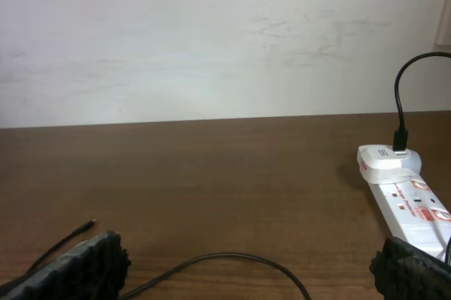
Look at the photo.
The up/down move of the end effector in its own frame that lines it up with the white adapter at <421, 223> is 12.2 cm down.
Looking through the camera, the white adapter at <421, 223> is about 28.9 cm away.
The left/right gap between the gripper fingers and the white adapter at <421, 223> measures 18.0 cm right.
